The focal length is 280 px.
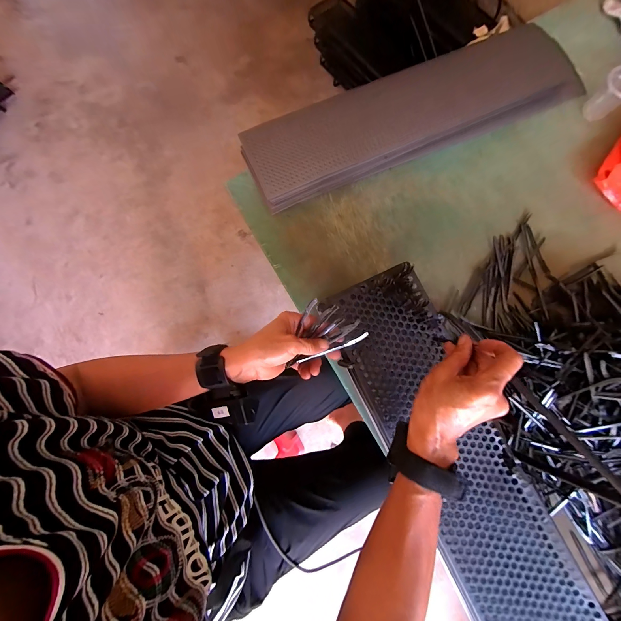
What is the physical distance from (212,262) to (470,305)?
91.4 cm

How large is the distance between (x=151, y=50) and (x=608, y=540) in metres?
1.960

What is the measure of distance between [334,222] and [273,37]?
1.347m

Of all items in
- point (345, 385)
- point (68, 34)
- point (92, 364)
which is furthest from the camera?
point (68, 34)

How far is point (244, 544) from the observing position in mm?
393

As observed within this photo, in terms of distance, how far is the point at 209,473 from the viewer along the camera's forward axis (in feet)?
1.262

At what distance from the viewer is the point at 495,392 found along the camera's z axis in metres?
0.245

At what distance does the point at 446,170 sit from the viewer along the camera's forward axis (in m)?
0.524

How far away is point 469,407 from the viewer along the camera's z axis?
25.6cm

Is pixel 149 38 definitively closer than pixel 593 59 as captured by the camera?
No

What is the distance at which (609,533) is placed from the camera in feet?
1.353

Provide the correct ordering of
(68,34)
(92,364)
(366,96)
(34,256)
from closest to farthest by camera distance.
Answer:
(92,364) < (366,96) < (34,256) < (68,34)

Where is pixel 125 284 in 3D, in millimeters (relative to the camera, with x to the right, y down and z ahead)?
(-694, -97, 1061)

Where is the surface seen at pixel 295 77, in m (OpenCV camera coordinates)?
(-0.061, -0.960, 1.164)

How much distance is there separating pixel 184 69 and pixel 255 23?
40.6cm

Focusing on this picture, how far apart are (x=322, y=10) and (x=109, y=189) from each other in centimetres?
107.2

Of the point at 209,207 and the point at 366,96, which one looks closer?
the point at 366,96

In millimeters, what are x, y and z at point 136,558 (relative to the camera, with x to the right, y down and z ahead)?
(-139, 198, 226)

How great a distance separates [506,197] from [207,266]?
94.7 centimetres

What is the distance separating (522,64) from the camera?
531 mm

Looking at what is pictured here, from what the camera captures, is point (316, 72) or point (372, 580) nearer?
point (372, 580)

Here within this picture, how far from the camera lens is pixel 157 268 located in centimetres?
107.4

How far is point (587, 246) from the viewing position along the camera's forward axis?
507 mm
